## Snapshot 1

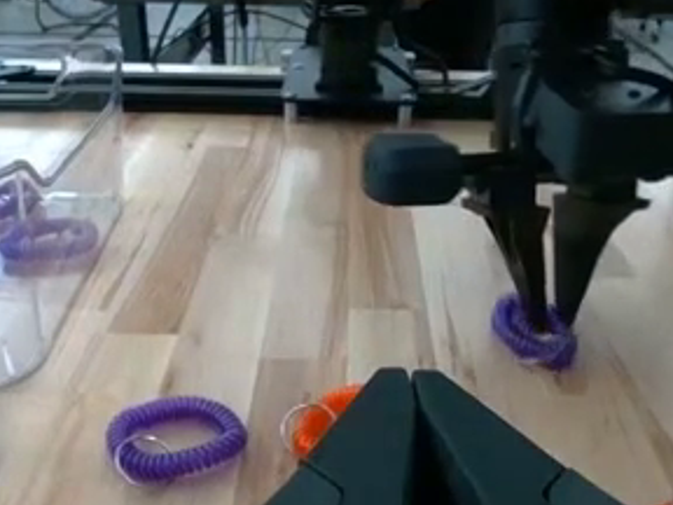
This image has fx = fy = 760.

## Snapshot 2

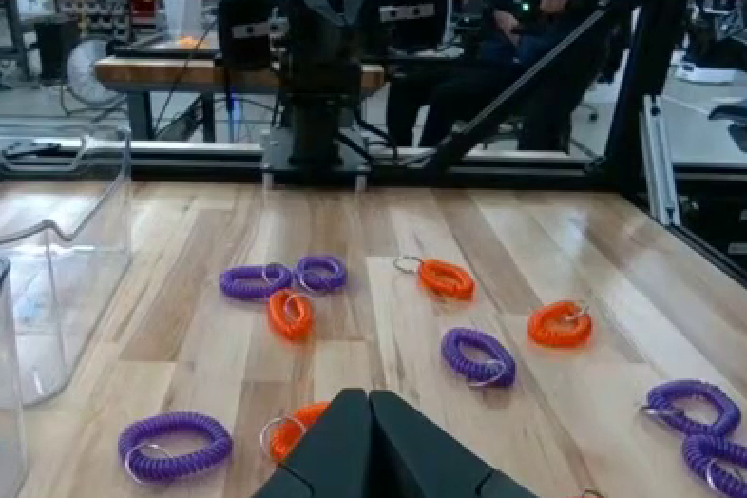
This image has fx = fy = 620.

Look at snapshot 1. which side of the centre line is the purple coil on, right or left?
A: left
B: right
B
